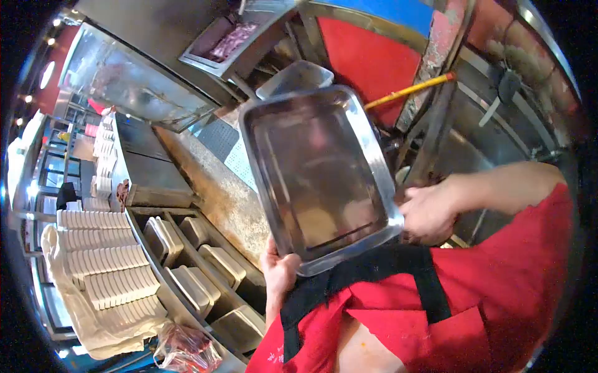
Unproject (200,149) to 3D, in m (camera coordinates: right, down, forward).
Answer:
(-0.966, -0.337, 1.681)

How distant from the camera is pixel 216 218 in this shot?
4.920ft

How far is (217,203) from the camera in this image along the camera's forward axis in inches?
59.65

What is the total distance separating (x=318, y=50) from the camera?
847 mm

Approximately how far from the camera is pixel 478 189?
18.7 centimetres

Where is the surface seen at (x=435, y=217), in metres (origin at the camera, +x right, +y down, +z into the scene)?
(0.179, 0.044, 0.204)

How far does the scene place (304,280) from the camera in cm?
29.6

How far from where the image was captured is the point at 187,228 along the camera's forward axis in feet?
4.139

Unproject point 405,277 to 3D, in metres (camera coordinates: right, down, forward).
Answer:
(0.118, 0.104, 0.171)

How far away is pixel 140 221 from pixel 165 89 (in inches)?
36.95

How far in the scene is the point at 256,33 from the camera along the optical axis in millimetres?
673

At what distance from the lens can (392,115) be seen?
971 mm

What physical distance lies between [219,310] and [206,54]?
1548 millimetres

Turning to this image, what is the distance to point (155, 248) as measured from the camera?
813 millimetres
